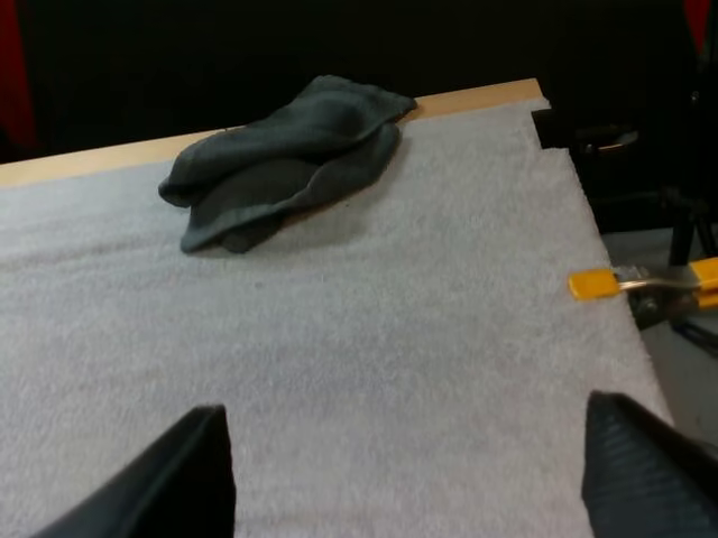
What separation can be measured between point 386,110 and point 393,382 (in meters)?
0.328

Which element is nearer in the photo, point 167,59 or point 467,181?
point 467,181

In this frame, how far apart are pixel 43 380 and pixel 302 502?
0.250 meters

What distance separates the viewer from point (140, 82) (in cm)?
108.4

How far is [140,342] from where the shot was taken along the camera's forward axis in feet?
1.825

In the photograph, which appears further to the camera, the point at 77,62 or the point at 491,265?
the point at 77,62

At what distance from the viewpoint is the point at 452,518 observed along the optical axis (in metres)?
0.408

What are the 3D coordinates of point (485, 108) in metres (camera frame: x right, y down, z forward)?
(0.124, -0.180, 0.719)

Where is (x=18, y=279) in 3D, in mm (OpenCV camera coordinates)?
(-323, 0, 638)

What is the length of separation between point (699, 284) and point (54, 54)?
990 mm

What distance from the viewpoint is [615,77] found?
1075 mm

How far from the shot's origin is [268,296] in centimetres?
57.3

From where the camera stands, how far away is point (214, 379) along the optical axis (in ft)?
1.690

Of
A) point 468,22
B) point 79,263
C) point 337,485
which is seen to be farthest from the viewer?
point 468,22

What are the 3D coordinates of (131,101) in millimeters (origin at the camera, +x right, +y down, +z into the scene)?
(-378, -287, 1105)

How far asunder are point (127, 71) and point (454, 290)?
76.8cm

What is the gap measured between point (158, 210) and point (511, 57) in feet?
1.990

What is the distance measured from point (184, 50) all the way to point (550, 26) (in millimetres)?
547

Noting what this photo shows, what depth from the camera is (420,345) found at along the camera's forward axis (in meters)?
0.516

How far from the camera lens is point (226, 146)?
62.5 cm

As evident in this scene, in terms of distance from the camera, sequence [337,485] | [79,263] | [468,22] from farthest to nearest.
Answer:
[468,22], [79,263], [337,485]

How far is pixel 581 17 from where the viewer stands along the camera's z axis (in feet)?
3.339

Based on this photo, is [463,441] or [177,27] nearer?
[463,441]
